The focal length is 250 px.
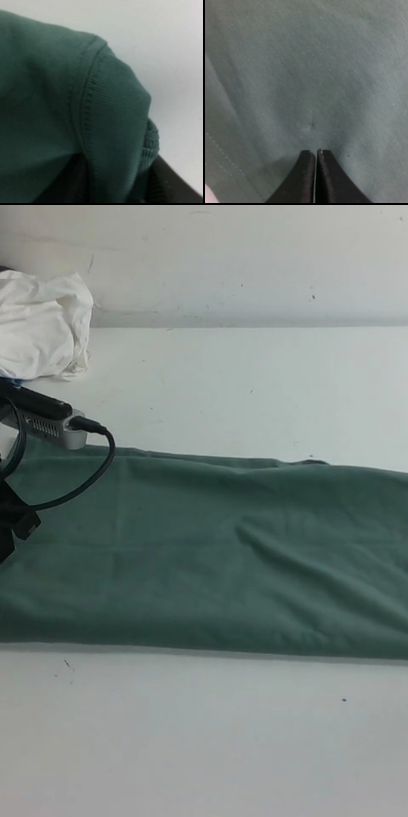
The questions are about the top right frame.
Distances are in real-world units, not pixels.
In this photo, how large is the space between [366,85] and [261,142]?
0.06 m

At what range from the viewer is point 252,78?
0.387ft

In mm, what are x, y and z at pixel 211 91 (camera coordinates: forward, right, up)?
(120, -44, 5)

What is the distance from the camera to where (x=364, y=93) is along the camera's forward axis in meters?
0.12

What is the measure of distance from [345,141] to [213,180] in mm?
68

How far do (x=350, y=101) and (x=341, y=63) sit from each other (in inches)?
0.71

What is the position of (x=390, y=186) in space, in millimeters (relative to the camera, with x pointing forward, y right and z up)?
(128, 42, -43)

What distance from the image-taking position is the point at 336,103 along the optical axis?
120 mm

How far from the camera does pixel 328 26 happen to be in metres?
0.12

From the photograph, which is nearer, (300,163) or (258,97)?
(300,163)

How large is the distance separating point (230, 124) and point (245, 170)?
0.02m

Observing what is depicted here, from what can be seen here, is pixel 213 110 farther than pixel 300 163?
Yes

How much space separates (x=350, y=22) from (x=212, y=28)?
6.2 cm

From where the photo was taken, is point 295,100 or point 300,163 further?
point 295,100

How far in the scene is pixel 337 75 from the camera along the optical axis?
0.12 metres

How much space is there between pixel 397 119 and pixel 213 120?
8.9 centimetres

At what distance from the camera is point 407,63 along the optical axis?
120 millimetres

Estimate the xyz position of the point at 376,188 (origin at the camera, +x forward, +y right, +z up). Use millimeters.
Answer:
(127, 35, -44)

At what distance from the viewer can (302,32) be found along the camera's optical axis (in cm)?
11.5

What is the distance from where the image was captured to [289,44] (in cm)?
11.6

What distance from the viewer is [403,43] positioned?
0.387 ft
